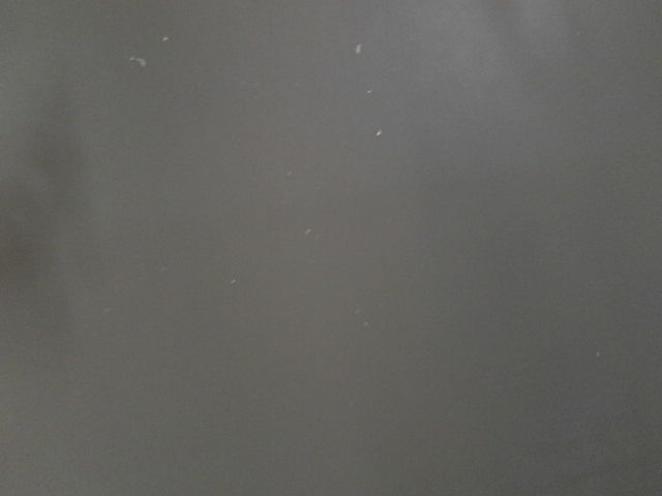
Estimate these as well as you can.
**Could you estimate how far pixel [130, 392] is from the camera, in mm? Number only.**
319

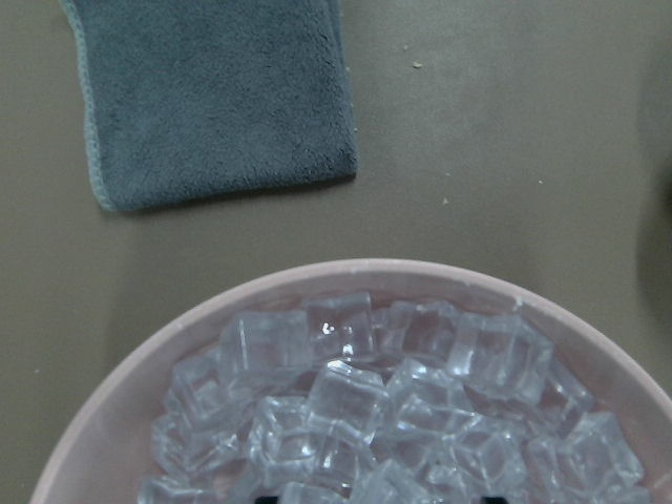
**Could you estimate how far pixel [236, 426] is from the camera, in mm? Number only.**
174

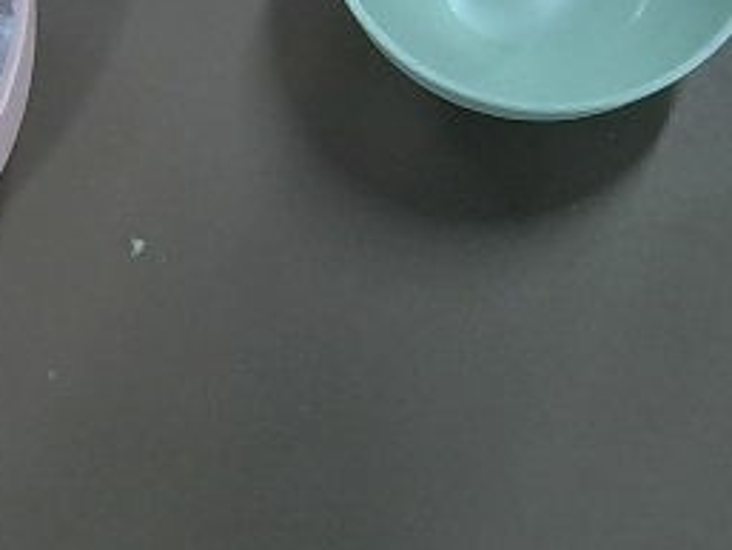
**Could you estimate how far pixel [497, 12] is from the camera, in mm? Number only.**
427

